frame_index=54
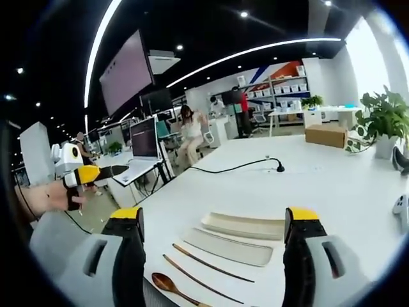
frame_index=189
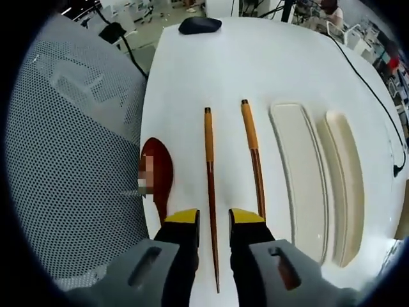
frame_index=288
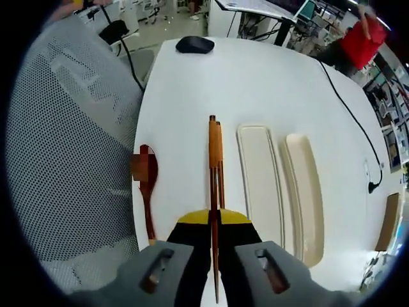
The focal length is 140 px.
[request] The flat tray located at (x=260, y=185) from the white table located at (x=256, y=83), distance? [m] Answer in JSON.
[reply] {"value_m": 0.20}
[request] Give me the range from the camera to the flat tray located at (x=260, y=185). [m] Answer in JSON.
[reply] {"value_m": 0.18}
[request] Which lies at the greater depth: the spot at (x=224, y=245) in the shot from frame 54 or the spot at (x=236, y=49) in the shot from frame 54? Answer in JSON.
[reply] {"value": "spot at (x=236, y=49) in the shot from frame 54"}
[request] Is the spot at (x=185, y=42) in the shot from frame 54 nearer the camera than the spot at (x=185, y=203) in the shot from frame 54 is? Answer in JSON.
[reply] {"value": false}
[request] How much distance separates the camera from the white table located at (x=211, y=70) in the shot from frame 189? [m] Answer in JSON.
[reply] {"value_m": 0.18}
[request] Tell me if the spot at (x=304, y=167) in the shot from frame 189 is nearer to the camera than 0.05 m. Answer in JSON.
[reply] {"value": false}
